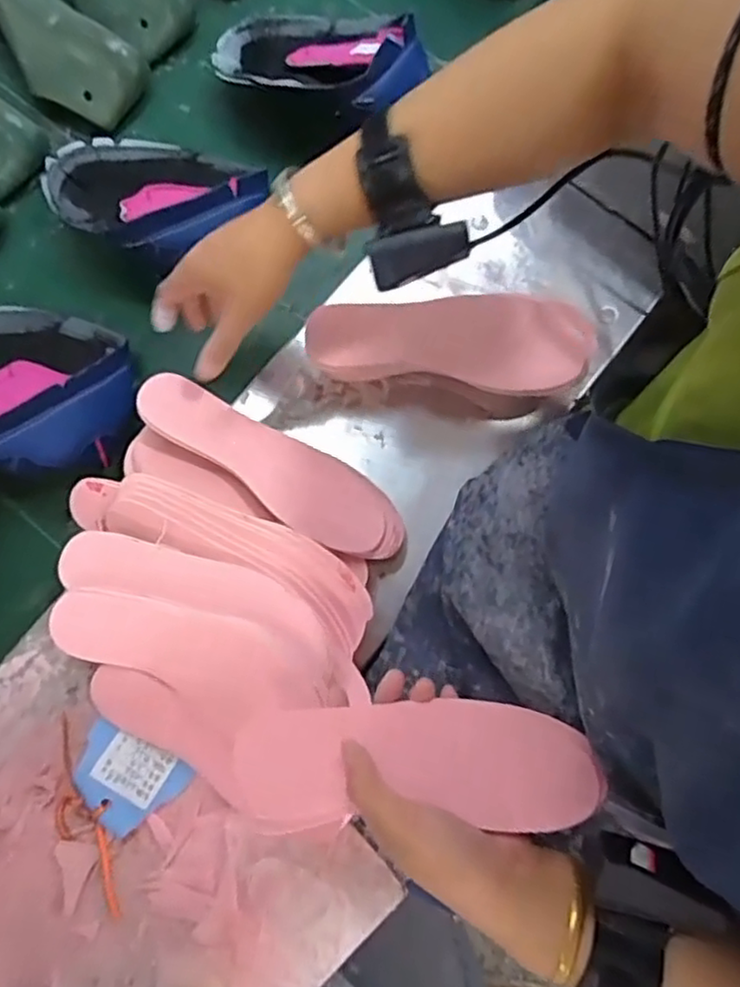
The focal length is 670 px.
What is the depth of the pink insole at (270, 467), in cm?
54.7
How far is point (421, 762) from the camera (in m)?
0.410
